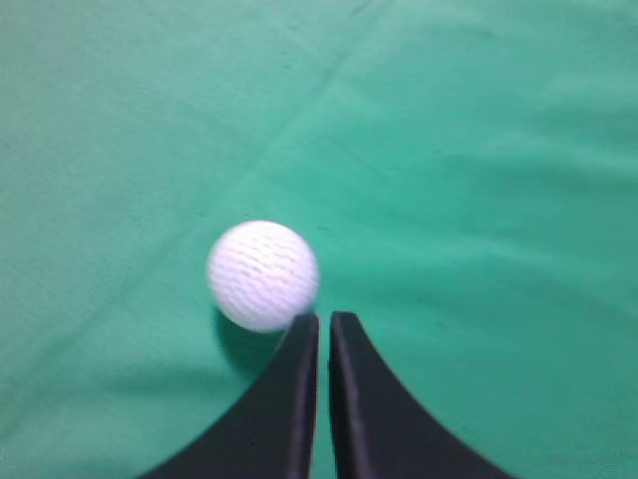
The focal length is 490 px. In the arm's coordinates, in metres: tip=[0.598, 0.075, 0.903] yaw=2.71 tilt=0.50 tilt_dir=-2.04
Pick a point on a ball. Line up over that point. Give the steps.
Ball: pixel (264, 274)
Going straight down, the gripper lands at: (319, 324)
Offset right in the picture ≈ -0.020 m
Offset up in the picture ≈ 0.019 m
Picture right, in the arm's axes = (cos(yaw), sin(yaw)) = (cos(2.71), sin(2.71)) = (-0.908, 0.418)
Picture up, in the arm's axes = (-sin(yaw), cos(yaw)) = (-0.418, -0.908)
Move = offset right * picture right + offset up * picture up = -0.020 * (-0.908, 0.418) + 0.019 * (-0.418, -0.908) = (0.010, -0.026) m
Target = tip + move = (0.598, 0.075) + (0.010, -0.026) = (0.608, 0.049) m
Length of the move = sqrt(0.010^2 + (-0.026)^2) = 0.028 m
Lined up before the move (within 0.02 m)? 0.028 >= 0.02, so no
